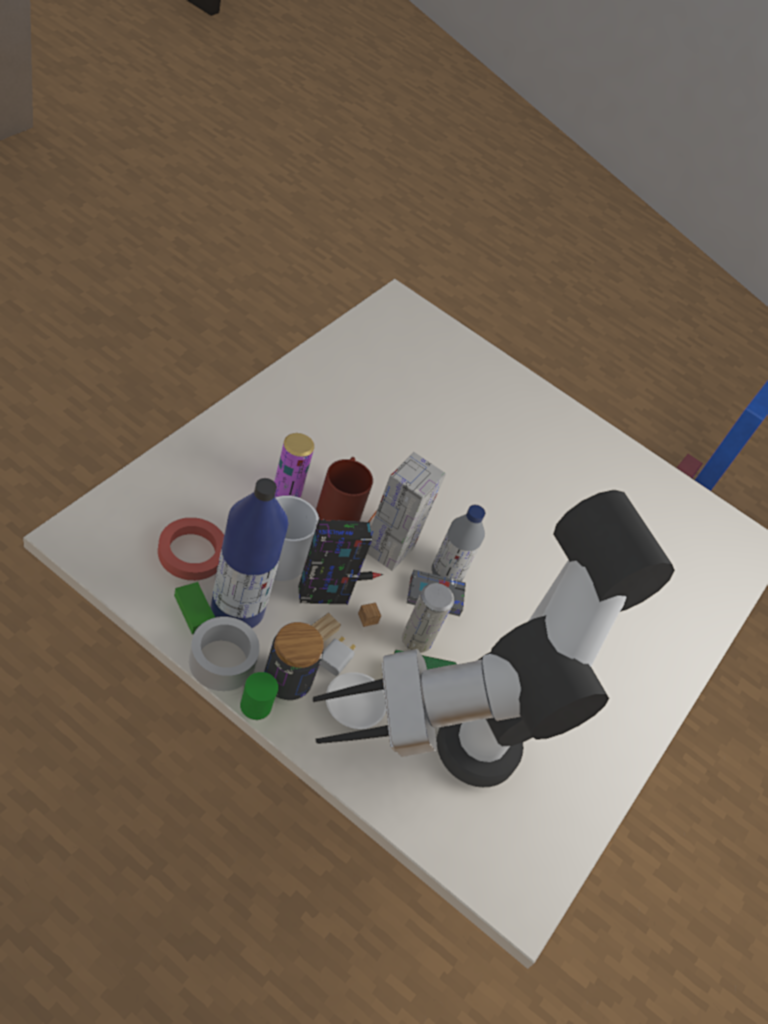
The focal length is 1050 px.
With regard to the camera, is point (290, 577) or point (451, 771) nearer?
point (451, 771)

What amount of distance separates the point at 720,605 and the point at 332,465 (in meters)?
0.770

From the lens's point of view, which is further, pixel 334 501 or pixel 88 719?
pixel 88 719

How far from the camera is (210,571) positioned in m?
1.704

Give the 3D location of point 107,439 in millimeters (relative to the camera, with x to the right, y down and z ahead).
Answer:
(-752, -197, 2852)

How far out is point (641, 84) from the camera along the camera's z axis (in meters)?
4.092

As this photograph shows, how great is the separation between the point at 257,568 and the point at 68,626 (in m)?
1.106

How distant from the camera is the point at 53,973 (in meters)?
2.009

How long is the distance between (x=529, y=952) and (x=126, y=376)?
2.076m

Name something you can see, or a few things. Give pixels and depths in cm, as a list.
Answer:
- mug (348, 482): 184.8 cm
- bowl (358, 705): 163.0 cm

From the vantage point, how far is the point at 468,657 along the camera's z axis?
1.739m

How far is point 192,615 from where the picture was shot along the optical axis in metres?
1.639

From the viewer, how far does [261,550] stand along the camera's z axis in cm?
150.4

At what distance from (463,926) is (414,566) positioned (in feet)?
2.972

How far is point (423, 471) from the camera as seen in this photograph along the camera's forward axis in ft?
5.553

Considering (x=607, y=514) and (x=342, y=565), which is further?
(x=342, y=565)

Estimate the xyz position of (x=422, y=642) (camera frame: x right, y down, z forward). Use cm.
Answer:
(6.2, 21.0, 169.1)

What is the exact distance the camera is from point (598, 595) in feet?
3.942
